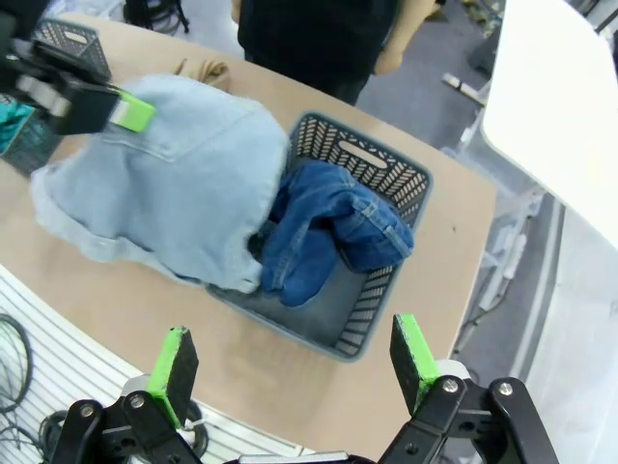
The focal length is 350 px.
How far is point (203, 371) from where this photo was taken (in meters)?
0.508

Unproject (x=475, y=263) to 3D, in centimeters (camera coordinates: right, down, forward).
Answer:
(31.3, 4.1, 61.0)

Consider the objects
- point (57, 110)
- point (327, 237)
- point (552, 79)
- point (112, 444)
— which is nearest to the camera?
point (112, 444)

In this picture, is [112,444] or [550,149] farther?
[550,149]

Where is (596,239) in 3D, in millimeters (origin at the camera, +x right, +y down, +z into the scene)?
(1485, -13, 1377)

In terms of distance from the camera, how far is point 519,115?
745 millimetres

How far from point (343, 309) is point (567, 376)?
4.496 ft

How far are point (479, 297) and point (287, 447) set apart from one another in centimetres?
132.2

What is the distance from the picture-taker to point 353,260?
1.709 ft

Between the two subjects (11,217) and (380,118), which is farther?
(380,118)

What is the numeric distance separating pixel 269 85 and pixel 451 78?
5.393ft

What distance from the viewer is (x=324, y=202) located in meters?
0.415

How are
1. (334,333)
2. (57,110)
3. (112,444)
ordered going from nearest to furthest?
(112,444)
(57,110)
(334,333)

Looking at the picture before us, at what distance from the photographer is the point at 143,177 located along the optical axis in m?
0.241

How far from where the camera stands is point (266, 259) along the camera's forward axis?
463 millimetres

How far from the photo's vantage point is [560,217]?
67.70 inches

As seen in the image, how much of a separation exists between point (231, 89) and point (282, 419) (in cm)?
59.8

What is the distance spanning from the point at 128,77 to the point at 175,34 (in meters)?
1.405

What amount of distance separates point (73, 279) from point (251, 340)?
0.328m

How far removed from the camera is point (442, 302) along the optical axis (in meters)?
0.584

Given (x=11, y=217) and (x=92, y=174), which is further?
(x=11, y=217)

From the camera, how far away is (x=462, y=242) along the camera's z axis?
24.27 inches

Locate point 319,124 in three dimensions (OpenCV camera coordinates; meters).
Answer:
(0.015, -0.179, 0.515)
